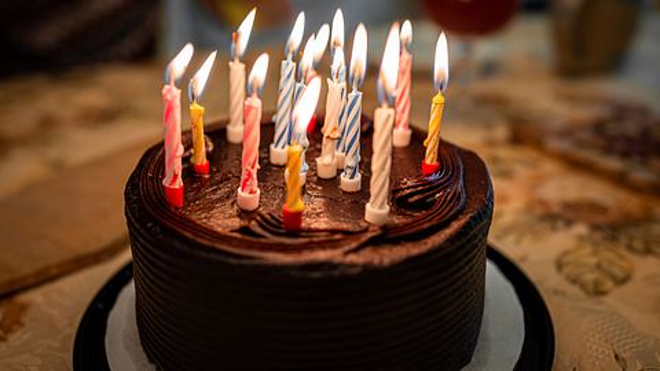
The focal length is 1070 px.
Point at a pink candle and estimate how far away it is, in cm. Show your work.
Location: (173, 127)
Endpoints: (171, 204), (186, 44)
Size in pixels = √((186 - 171)² + (204 - 44)²) = 161 px
Physical size ≈ 7.9 cm
Distance from the camera = focal length · physical size / size in pixels = 1070 · 7.9 / 161 = 52.5 cm
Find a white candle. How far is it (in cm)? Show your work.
Location: (384, 133)
Endpoints: (376, 224), (395, 24)
Size in pixels = √((395 - 376)² + (224 - 24)²) = 201 px
Physical size ≈ 9.5 cm
Distance from the camera = focal length · physical size / size in pixels = 1070 · 9.5 / 201 = 50.6 cm
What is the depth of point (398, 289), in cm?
49.3
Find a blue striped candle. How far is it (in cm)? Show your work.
Location: (352, 135)
Endpoints: (351, 177), (355, 90)
Size in pixels = √((355 - 351)² + (177 - 90)²) = 87 px
Physical size ≈ 4.5 cm
Distance from the camera = focal length · physical size / size in pixels = 1070 · 4.5 / 87 = 55.3 cm
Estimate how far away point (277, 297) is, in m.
0.485
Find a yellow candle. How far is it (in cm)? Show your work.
Location: (435, 128)
Endpoints: (429, 164), (439, 91)
Size in pixels = √((439 - 429)² + (164 - 91)²) = 74 px
Physical size ≈ 3.9 cm
Distance from the camera = focal length · physical size / size in pixels = 1070 · 3.9 / 74 = 56.4 cm
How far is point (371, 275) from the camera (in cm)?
48.5
